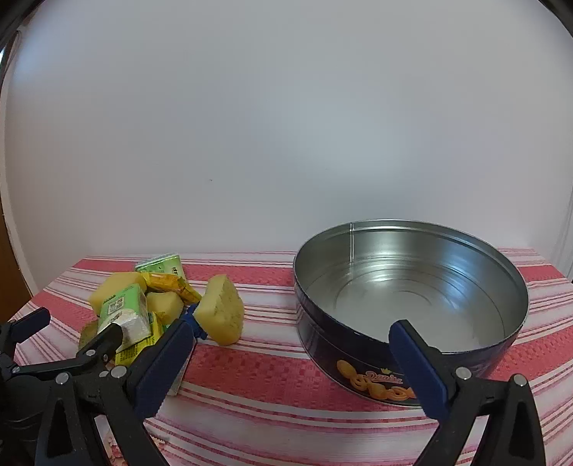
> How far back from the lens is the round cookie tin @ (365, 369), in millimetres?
148 mm
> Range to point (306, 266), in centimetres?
30.1 cm
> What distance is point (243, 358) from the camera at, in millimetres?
228 mm
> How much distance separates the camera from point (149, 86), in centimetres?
37.2 cm
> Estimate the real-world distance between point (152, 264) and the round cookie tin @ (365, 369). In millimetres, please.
332 mm
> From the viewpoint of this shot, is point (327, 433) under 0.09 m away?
nope
